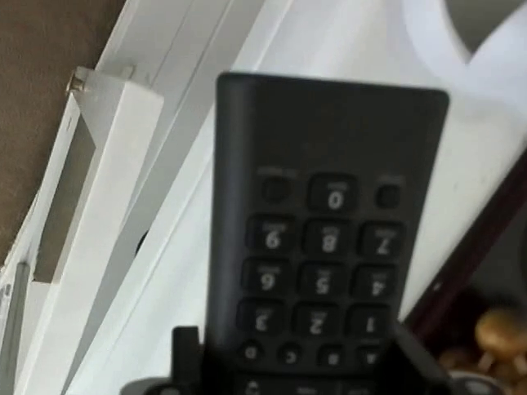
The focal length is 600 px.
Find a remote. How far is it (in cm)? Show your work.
Position in the image: (324, 143)
Endpoints: (209, 275), (402, 291)
Apparent size = sqrt((402 - 209)^2 + (291 - 275)^2) = 194 px
True size ≈ 4.5 cm
Distance from the camera = focal length * true size / apparent size = 600 * 4.5 / 194 = 13.9 cm
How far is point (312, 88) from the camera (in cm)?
12.7
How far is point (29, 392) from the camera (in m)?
0.44
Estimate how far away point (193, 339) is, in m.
0.15
